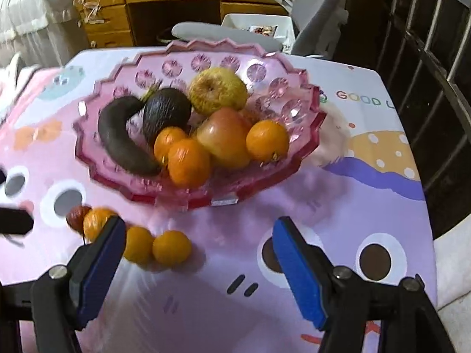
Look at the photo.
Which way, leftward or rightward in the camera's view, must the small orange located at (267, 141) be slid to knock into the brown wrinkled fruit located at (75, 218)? leftward
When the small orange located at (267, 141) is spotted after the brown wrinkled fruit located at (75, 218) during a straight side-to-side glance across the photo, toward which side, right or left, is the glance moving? right
